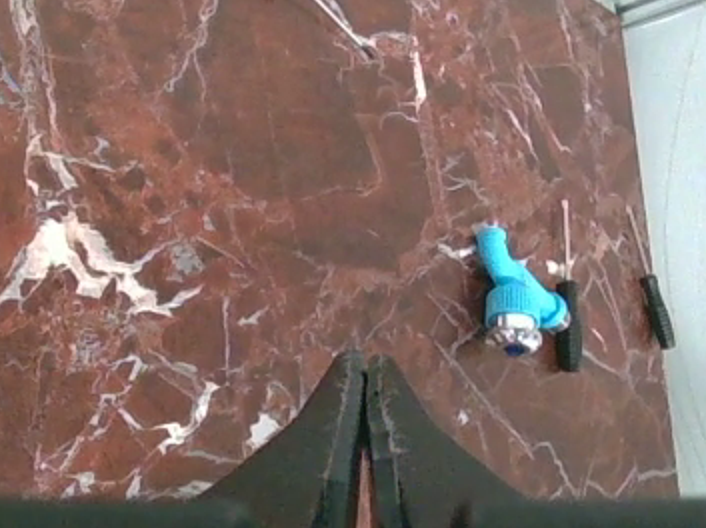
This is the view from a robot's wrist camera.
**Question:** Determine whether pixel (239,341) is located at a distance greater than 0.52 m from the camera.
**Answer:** No

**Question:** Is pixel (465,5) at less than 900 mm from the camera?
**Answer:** Yes

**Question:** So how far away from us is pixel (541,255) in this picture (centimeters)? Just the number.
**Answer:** 62.0

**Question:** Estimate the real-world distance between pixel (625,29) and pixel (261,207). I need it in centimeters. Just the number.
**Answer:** 63.0

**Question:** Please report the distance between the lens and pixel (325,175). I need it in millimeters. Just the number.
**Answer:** 450

